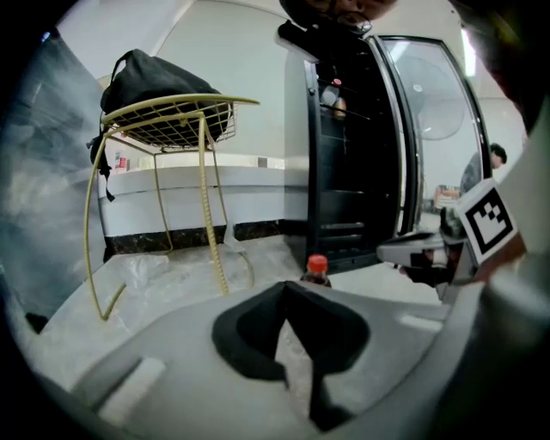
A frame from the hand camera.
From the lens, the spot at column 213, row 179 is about 55 cm away.
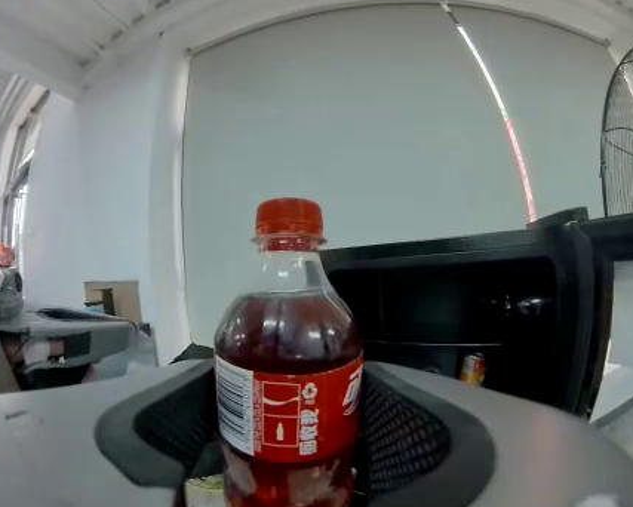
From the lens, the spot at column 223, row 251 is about 108 cm away.
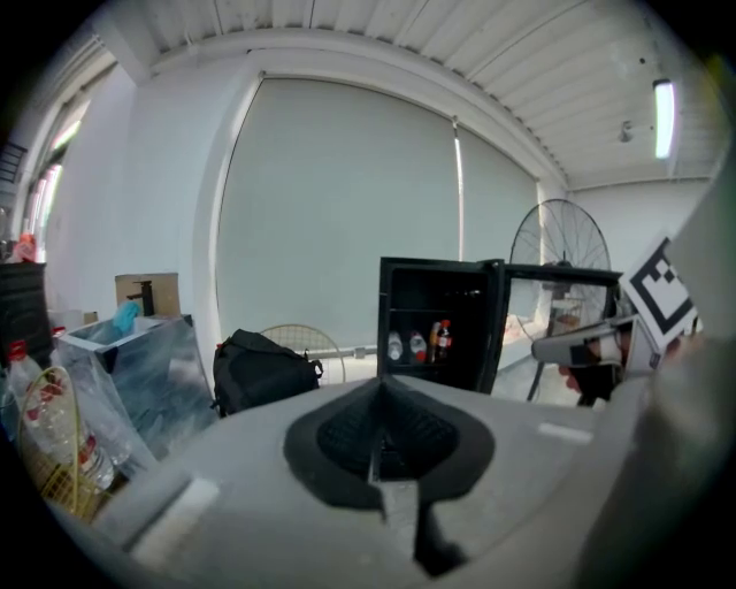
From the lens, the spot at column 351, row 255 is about 112 cm away.
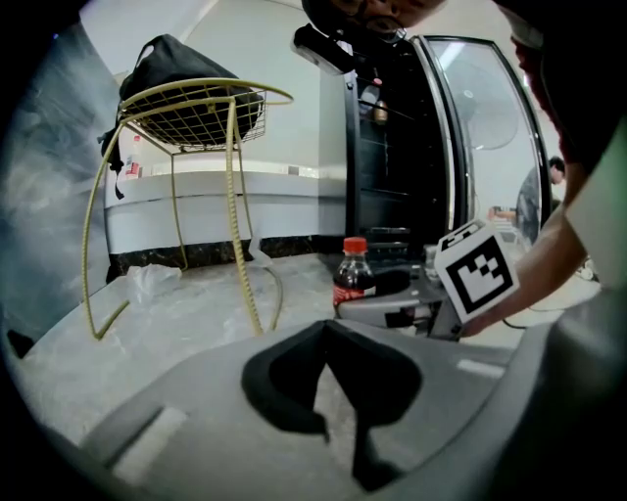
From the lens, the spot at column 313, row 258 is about 68 cm away.
